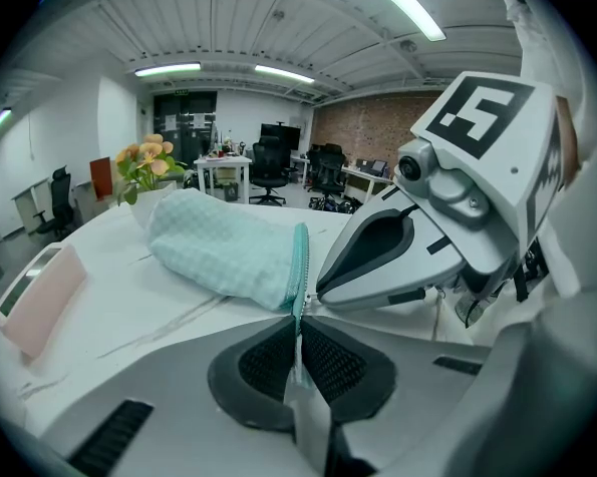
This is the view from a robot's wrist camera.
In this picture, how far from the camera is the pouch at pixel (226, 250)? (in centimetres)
Close to 14.4 centimetres.

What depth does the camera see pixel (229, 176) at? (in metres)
The depth is 2.850 metres.

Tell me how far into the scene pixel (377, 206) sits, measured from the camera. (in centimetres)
11.9 centimetres from the camera.

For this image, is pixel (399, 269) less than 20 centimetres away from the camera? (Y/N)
Y

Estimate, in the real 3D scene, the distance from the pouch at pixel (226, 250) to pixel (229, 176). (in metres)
It's about 3.291 metres.

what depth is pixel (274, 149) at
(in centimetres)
Its depth is about 222.8 centimetres.

